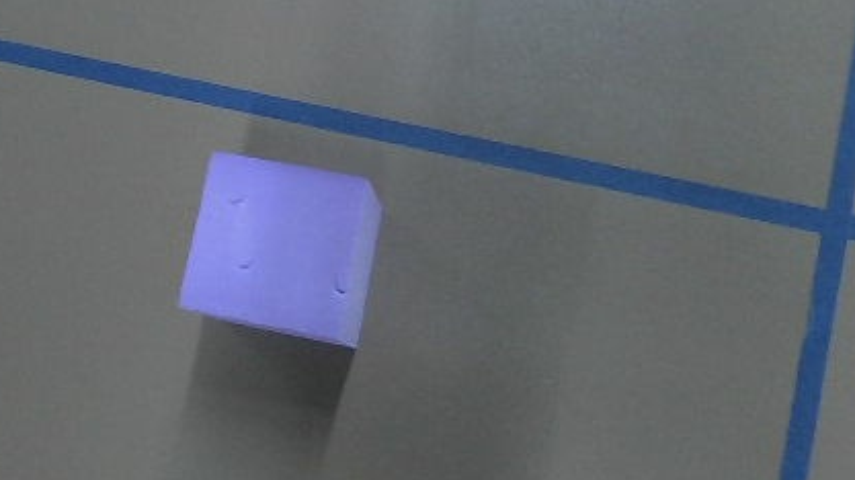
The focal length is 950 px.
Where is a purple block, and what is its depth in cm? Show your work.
Pixel: (286, 232)
Opposite edges: (267, 329), (299, 167)
Span in the image = √((299 − 267)² + (329 − 167)²) = 165 px
Actual span ≈ 6.1 cm
Distance from the camera = focal length × actual span / span in the image = 950 × 6.1 / 165 = 35.1 cm
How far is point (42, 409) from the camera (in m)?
0.411
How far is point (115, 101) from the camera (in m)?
0.431
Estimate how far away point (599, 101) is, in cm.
40.3
